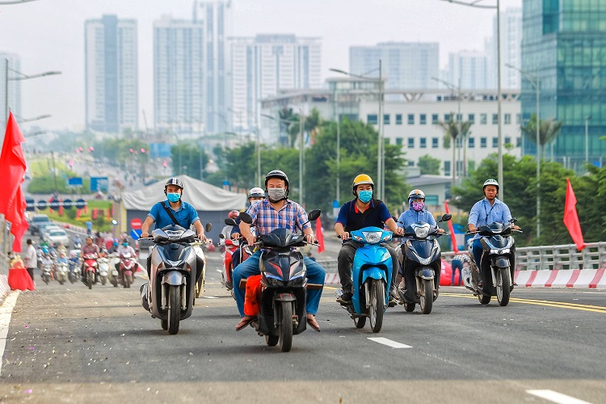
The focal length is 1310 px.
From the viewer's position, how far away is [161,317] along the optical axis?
48.0 ft

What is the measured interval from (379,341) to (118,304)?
33.7 ft

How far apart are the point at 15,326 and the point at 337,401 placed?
854 cm

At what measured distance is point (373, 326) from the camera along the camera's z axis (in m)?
13.9

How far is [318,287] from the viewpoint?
41.8 feet

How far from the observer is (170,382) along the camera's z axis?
10125 millimetres

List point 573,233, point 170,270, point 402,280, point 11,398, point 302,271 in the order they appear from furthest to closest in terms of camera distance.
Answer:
point 573,233, point 402,280, point 170,270, point 302,271, point 11,398

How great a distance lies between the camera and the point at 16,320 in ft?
59.2

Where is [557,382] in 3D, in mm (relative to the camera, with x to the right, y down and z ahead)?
(1850, 1315, 9562)

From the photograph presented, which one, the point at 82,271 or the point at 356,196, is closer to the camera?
the point at 356,196

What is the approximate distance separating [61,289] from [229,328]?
71.6 feet

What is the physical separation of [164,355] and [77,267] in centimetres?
3756

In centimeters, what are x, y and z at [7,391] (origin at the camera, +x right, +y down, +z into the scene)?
(-222, 142, 987)

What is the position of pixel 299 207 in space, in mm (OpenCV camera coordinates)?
(-36, 52, 13117)

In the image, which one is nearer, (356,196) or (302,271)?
(302,271)

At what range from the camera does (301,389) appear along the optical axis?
31.3ft

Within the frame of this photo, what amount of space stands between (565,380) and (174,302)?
5.78m

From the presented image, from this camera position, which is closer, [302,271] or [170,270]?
[302,271]

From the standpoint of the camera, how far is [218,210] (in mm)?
79750

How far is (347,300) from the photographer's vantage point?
14398 millimetres

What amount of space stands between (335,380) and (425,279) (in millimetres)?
7259

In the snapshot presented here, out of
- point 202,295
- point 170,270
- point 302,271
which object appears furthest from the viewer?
point 202,295

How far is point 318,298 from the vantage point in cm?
1302
